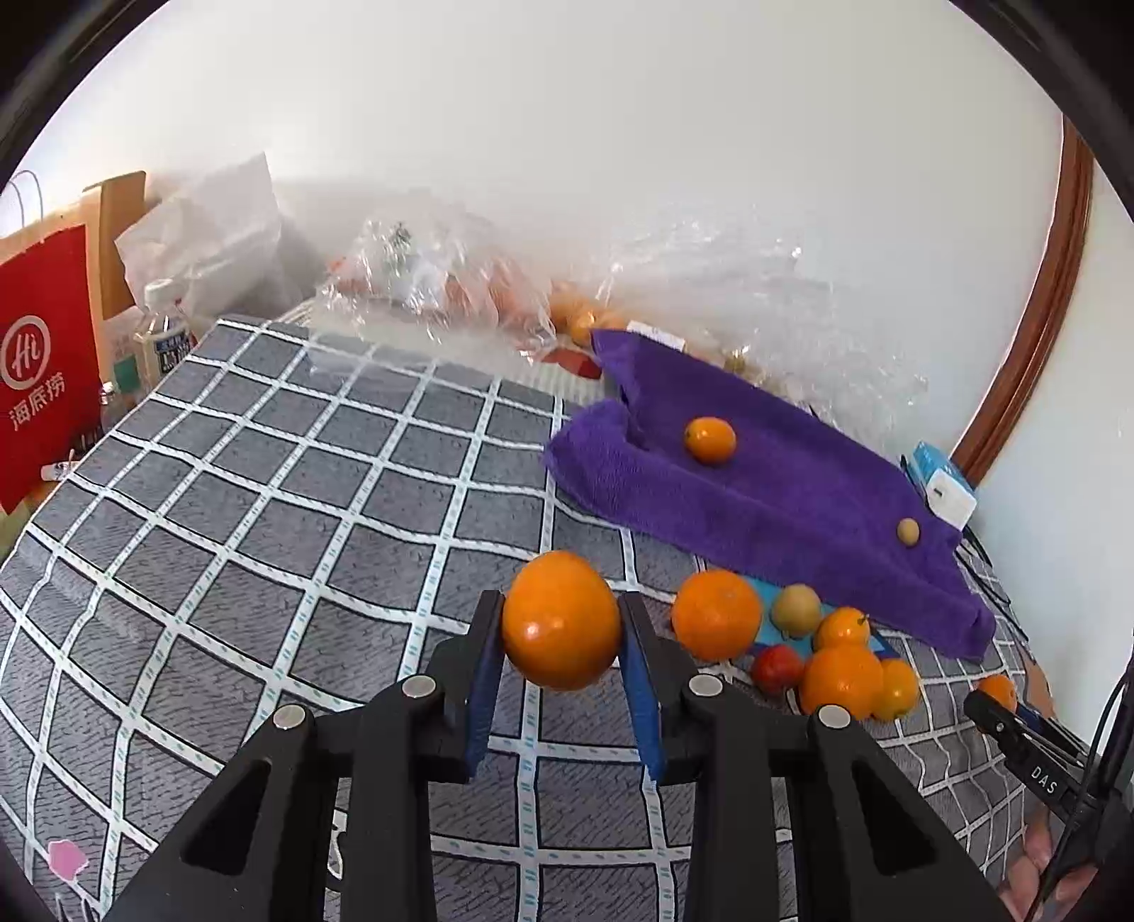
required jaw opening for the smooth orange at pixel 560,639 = 3.3 centimetres
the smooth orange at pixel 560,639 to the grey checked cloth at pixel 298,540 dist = 11.7 centimetres
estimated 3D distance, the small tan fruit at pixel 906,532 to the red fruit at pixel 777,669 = 27.1 centimetres
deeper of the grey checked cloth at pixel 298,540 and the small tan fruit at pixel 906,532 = The small tan fruit
